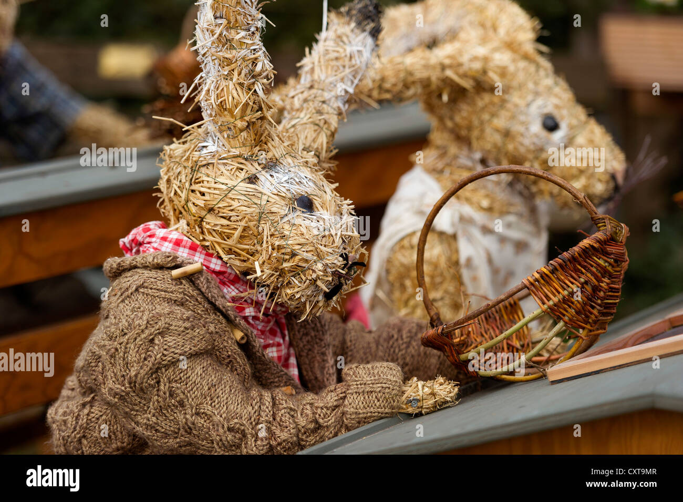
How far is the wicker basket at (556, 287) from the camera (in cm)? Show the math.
Opposite edges: (522, 166), (522, 382)
Actual span ≈ 30.2 cm
Apparent span = 382 - 166 = 216 px
Focal length ≈ 1930 px
Depth = focal length · actual span / apparent span = 1930 · 30.2 / 216 = 269.8 cm
